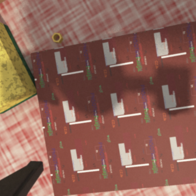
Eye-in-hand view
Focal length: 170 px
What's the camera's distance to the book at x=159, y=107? Roughly 0.160 m from the viewpoint.
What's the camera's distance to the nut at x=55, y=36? Roughly 0.198 m from the viewpoint.
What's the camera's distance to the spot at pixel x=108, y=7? Roughly 0.184 m from the viewpoint.
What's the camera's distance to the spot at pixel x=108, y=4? Roughly 0.184 m from the viewpoint.
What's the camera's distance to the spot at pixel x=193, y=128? Roughly 0.153 m from the viewpoint.
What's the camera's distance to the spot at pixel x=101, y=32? Roughly 0.187 m from the viewpoint.
